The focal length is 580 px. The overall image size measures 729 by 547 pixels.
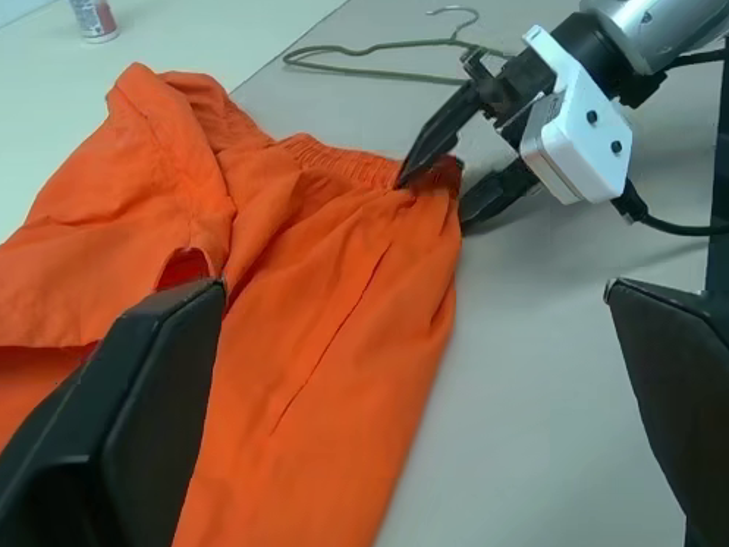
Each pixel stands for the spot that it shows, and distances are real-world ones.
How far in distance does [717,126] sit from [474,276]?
0.23 meters

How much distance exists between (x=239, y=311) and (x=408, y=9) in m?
0.46

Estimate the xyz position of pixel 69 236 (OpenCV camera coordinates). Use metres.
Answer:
(-0.158, -0.020, 0.306)

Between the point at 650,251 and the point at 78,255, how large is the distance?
30.7 cm

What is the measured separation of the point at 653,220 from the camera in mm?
299

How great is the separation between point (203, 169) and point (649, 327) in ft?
1.07

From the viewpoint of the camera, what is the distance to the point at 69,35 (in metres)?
0.64

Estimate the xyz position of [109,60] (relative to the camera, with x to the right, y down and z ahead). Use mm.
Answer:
(-260, -217, 580)

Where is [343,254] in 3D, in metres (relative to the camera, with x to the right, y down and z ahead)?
(-0.012, -0.010, 0.314)

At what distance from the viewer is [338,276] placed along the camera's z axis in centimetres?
30.7

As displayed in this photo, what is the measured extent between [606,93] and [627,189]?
60 mm

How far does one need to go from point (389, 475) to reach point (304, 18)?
537mm

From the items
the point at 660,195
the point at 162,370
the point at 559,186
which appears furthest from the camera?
the point at 660,195

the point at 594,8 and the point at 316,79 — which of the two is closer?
the point at 594,8

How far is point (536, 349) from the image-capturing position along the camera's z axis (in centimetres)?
27.8

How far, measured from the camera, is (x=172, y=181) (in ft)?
1.21

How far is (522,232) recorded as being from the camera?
0.34m

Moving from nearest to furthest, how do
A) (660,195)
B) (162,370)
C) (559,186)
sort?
(162,370) < (559,186) < (660,195)

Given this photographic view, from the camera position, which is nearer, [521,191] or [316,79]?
[521,191]

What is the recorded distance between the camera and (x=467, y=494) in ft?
0.76

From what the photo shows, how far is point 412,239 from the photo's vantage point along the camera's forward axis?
31.8 cm

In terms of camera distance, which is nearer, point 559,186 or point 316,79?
point 559,186

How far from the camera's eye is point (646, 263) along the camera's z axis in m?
0.31
